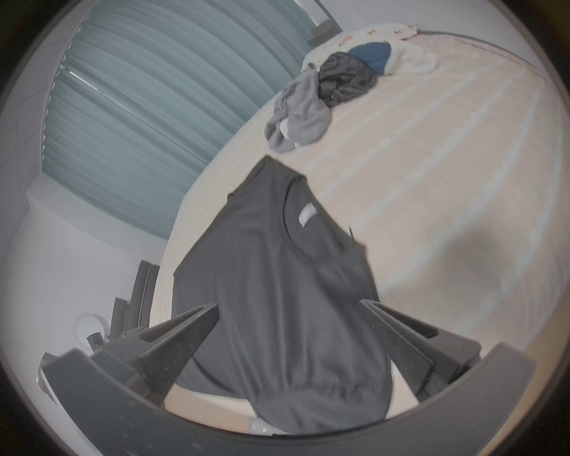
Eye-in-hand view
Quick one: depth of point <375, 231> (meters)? Roughly 0.157m.
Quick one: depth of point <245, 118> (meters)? Roughly 1.216m.
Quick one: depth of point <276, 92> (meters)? Roughly 1.087m.
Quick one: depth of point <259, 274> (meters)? Roughly 0.238m.
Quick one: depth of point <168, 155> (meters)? Roughly 1.287m.
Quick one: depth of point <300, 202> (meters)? Roughly 0.244m.
